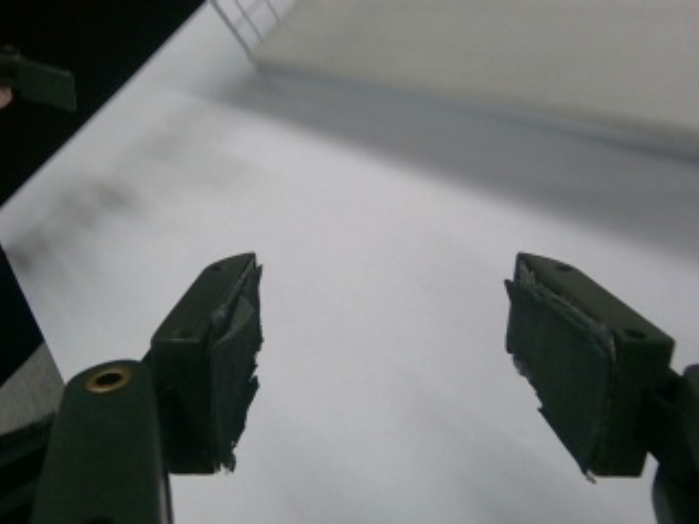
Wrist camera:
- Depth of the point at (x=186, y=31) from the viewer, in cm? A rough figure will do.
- 53 cm
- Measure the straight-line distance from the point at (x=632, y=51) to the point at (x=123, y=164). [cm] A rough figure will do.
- 40 cm
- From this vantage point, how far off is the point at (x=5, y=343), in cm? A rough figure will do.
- 114 cm
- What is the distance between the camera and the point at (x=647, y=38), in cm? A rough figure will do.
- 23 cm
